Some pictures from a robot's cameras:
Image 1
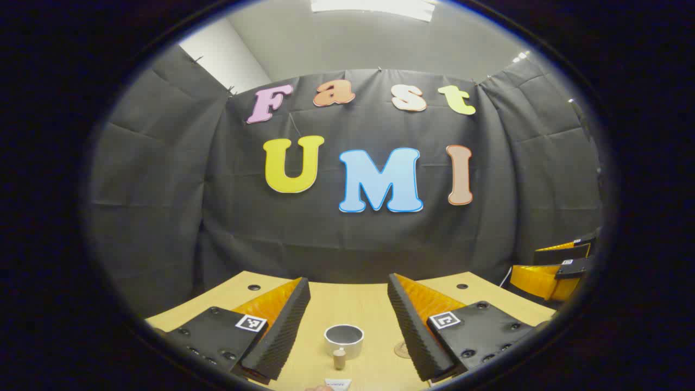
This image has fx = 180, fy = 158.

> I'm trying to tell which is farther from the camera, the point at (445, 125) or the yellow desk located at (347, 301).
The point at (445, 125).
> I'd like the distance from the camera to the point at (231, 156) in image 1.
0.660 m.
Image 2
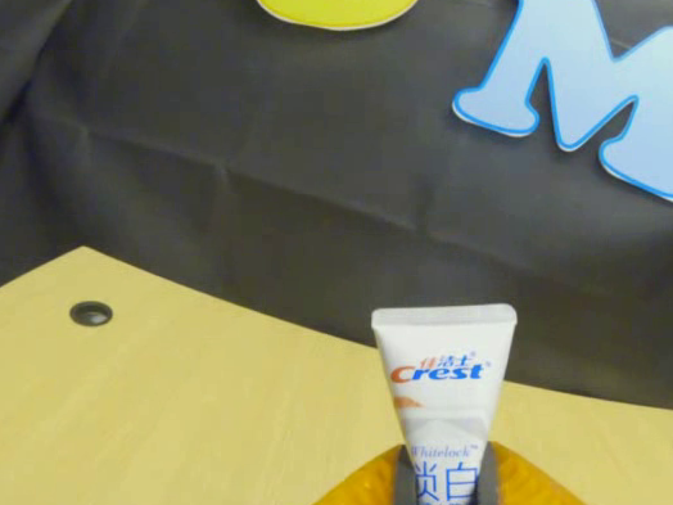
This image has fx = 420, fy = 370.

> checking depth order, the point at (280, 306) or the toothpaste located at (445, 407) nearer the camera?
The toothpaste located at (445, 407).
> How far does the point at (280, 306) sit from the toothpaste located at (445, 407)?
0.540 m.
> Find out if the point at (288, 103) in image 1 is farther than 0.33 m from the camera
Yes.
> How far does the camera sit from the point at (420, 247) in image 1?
0.607 m.
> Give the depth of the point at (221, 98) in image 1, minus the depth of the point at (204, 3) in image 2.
0.137 m.
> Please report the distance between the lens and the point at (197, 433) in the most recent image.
0.347 m.
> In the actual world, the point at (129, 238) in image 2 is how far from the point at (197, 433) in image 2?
0.420 m.
